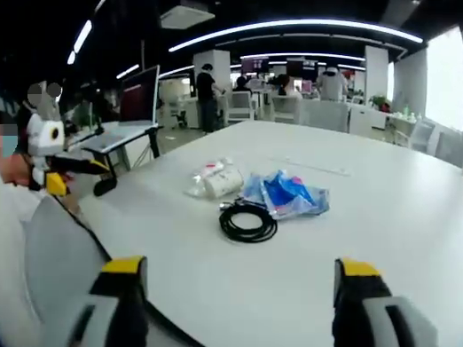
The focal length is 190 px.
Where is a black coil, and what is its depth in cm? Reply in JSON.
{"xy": [258, 234], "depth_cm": 34.2}
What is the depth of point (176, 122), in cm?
490.1
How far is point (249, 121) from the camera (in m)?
1.286
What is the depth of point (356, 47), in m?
3.677
